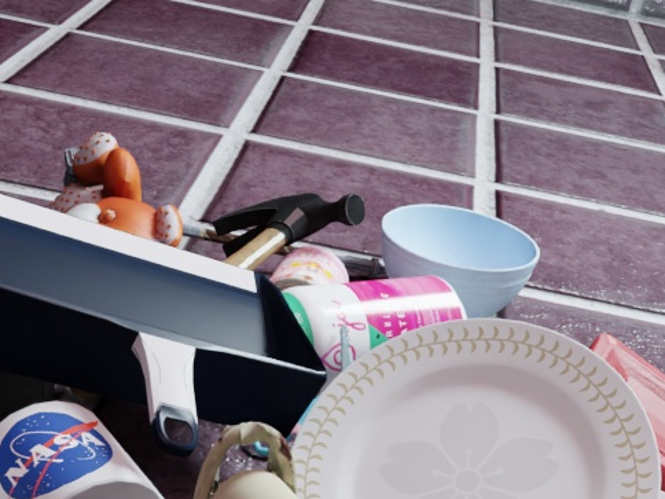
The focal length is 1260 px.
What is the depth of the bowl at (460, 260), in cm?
119.2
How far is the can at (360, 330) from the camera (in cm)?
102.4
